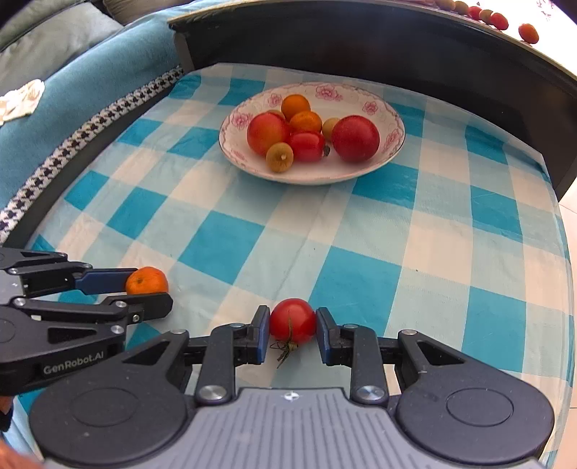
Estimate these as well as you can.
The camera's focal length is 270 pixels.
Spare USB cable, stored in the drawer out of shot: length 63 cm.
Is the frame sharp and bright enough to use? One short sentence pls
Yes, it's brightly lit and the main objects are reasonably sharp.

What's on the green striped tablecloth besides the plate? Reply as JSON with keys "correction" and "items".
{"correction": "the tablecloth is blue and white checked, not green striped", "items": ["red tomato", "small orange fruit", "robot grippers"]}

Estimate depth: the mandarin seen at (146, 279). I need it in metres. Leave out the unit.
0.173

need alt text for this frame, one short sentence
Black robot grippers work over a checked tablecloth with a plate of fruit and tomatoes at the back.

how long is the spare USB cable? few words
63 cm

